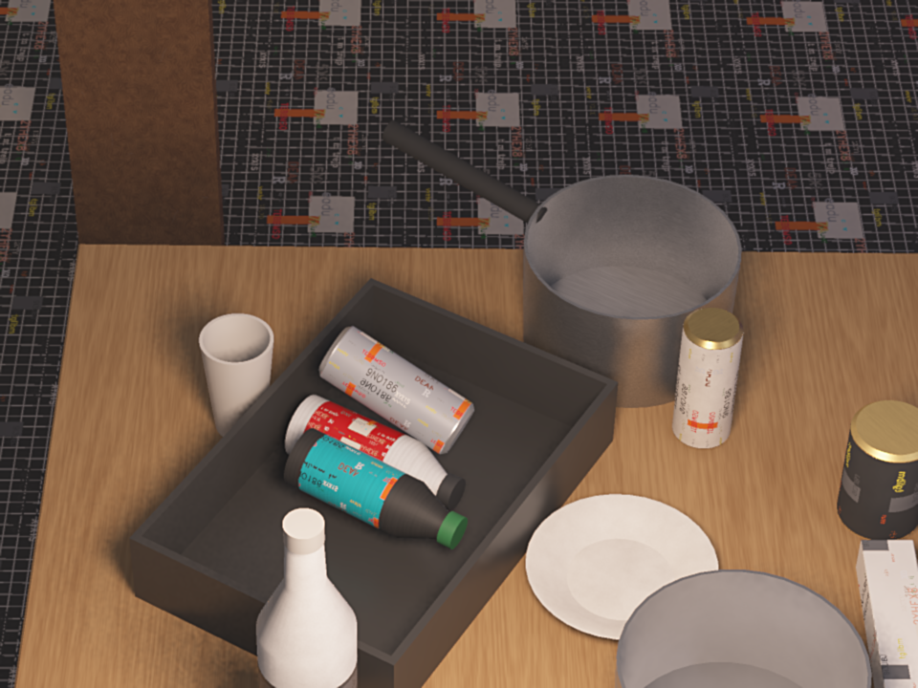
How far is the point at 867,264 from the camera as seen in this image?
8.496 ft

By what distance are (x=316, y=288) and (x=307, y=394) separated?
0.575 feet

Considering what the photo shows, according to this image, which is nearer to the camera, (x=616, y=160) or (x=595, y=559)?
(x=595, y=559)

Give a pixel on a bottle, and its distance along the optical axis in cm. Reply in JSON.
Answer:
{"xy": [370, 489], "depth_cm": 225.6}

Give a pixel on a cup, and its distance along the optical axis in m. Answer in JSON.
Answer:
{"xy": [235, 365], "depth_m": 2.318}

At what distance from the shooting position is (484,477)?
7.770 ft

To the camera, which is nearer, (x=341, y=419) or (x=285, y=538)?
(x=285, y=538)

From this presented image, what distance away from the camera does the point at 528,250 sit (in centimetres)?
245.8

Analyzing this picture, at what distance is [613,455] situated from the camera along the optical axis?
94.31 inches

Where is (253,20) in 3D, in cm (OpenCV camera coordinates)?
(-32.4, -51.1, 418.0)

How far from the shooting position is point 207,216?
365.4 cm

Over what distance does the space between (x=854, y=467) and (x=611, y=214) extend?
0.390 meters

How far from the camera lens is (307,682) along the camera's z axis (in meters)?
1.989

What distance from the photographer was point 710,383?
2340 millimetres

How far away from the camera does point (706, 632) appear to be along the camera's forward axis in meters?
2.191

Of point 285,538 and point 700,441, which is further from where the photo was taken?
point 700,441

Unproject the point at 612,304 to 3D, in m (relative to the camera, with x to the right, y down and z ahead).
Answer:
(0.147, -0.038, 2.534)

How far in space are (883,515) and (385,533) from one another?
17.06 inches

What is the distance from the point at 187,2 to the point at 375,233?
21.77 inches
